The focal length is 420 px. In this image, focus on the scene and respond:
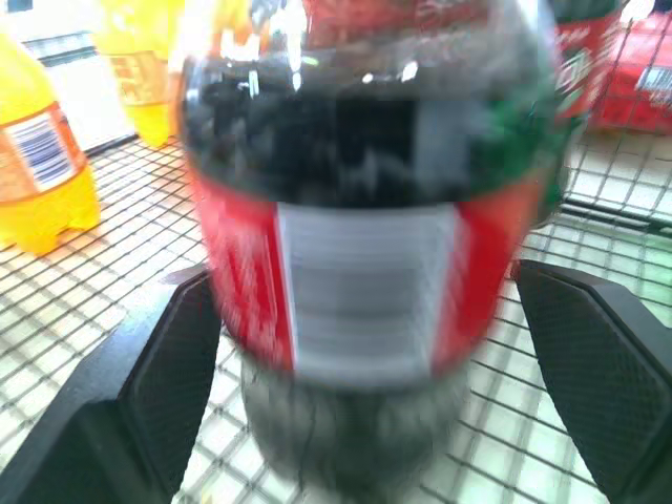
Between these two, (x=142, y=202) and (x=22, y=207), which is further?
(x=142, y=202)

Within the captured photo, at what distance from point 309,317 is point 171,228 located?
0.194 m

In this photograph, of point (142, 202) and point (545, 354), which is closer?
point (545, 354)

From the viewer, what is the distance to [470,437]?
5.14 inches

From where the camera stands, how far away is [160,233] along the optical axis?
0.762 ft

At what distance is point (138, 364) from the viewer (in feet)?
0.199

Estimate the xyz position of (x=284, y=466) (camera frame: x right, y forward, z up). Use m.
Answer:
(-0.011, 0.098, -0.052)

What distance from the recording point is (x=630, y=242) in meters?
0.200

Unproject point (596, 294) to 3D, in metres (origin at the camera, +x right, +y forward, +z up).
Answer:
(0.047, 0.073, -0.008)

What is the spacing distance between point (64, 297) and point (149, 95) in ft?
0.511

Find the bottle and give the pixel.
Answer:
(368,210)

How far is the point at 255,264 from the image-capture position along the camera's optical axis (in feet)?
0.203

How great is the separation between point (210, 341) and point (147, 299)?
16 mm

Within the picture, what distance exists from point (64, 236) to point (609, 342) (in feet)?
0.853

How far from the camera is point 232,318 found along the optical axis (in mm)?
74

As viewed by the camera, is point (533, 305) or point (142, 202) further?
point (142, 202)

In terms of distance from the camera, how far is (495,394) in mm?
142

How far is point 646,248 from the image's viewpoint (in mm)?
195
